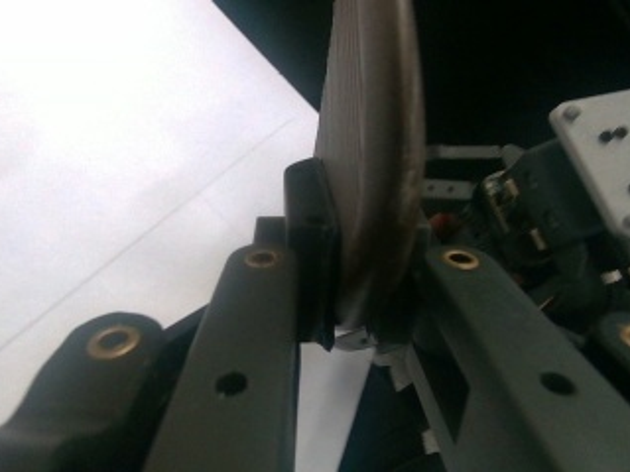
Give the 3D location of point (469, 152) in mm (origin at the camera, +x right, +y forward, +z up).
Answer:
(80, 221, 43)

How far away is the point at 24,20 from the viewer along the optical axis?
0.993 ft

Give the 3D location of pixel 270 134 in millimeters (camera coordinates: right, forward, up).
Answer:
(-45, 434, 103)

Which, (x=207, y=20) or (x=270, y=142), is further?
(x=207, y=20)

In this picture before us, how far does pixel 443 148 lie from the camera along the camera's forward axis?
0.220m

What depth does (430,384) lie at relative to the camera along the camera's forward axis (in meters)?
0.080

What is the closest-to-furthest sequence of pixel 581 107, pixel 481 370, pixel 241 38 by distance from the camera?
pixel 481 370
pixel 581 107
pixel 241 38

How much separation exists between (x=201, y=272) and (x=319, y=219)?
224 mm

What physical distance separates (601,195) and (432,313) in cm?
13.6

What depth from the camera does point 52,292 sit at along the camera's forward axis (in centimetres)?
22.4

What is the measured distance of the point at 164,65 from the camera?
37.9 centimetres

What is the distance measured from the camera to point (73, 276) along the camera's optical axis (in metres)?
0.236

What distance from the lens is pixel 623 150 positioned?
0.565 feet

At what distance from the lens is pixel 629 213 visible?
16.9cm

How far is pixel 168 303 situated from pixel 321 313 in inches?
7.99

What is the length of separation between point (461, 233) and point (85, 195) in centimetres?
22.8

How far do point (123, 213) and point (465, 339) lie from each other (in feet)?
0.855

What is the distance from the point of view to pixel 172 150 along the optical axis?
0.334 meters

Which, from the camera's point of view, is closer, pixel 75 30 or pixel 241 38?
pixel 75 30

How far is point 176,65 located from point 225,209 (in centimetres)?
15.6

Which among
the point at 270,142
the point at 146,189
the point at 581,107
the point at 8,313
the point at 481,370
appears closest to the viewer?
the point at 481,370

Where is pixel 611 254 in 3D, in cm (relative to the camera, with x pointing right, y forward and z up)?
(13.4, 19.3, -0.8)
